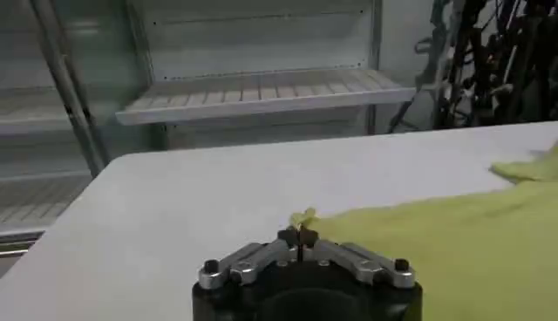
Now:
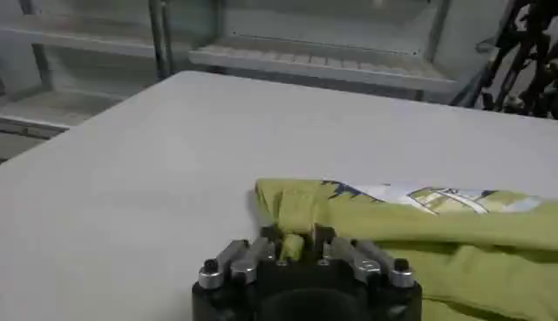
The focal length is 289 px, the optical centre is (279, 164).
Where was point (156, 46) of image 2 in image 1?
[70, 114]
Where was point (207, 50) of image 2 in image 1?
[137, 107]
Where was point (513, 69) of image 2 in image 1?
[457, 65]
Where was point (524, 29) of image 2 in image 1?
[456, 26]
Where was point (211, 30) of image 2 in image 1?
[137, 80]
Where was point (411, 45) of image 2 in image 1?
[355, 56]
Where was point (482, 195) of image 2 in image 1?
out of view
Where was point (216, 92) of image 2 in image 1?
[172, 183]
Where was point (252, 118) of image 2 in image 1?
[239, 223]
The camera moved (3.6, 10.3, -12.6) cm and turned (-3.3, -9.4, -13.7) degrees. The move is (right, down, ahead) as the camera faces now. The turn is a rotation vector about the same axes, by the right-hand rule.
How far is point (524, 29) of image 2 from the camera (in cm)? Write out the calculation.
Same point in image 1: (456, 26)
Lens distortion: small
With the camera's turn undone = (456, 26) rotated by (3.3, 9.4, 13.7) degrees = (572, 44)
Shift in x = 572 - 524 = 48 px
Pixels from centre = 572 - 279 = 293 px
Depth = (focal length · move right - pixels from centre · move ahead) / shift = (289 · 3.6 - 293 · (-12.6)) / 48 = (1040.4 - (-3691.8)) / 48 = 4732.2 / 48 = 98.6 cm
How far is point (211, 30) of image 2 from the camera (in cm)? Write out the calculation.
Same point in image 1: (137, 80)
Lens distortion: small
With the camera's turn undone = (137, 80) rotated by (3.3, 9.4, 13.7) degrees = (214, 42)
Shift in y = 42 - 30 = 12 px
Pixels from centre = 42 - 164 = -122 px
Depth = (focal length · move down - pixels from centre · move ahead) / shift = (289 · 10.3 - (-122) · (-12.6)) / 12 = (2976.7 - 1537.2) / 12 = 1439.5 / 12 = 120.0 cm
